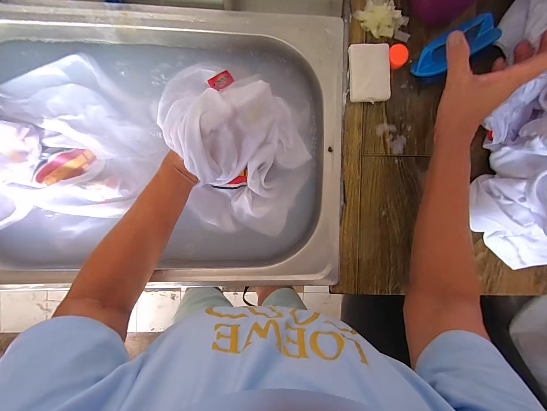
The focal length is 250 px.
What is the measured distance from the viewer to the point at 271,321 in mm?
247

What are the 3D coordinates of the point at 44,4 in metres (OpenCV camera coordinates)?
(-0.309, -0.271, 0.333)

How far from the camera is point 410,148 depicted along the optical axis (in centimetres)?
38.6

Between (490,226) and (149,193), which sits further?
(490,226)

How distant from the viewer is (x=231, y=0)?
44.7cm

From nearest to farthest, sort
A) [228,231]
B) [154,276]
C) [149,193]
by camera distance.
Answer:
[149,193] → [154,276] → [228,231]

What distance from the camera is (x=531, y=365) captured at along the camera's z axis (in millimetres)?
746

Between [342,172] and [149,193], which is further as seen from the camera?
[342,172]

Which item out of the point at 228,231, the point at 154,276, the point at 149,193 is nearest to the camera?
the point at 149,193

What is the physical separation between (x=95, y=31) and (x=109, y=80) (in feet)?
0.21

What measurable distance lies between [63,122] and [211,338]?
0.39 m

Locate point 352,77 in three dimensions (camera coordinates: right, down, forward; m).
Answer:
(0.116, -0.189, 0.365)

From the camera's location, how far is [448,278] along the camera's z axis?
31.2 cm

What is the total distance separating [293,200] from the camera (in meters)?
0.43

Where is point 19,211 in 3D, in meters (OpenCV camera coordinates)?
(-0.397, 0.009, 0.386)

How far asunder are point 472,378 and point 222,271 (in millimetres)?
303

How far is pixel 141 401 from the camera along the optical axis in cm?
15.7

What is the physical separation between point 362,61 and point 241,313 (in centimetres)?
37.8

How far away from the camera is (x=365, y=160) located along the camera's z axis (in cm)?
38.5

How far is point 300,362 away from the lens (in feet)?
0.70

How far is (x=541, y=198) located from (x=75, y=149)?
668mm

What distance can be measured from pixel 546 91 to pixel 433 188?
185 millimetres

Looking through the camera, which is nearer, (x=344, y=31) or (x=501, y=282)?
(x=344, y=31)
